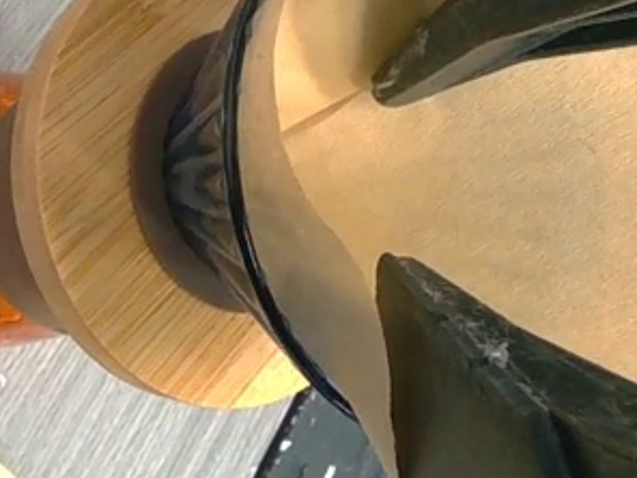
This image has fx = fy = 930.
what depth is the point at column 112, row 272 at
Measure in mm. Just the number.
176
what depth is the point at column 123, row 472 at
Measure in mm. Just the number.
343
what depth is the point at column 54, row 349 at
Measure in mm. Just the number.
323
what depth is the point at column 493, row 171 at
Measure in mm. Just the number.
191
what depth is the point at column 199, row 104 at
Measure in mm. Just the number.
169
